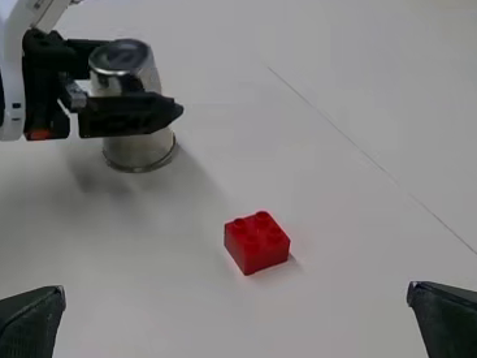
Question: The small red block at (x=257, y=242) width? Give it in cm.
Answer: 4 centimetres

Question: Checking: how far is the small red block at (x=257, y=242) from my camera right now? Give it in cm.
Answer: 31 centimetres

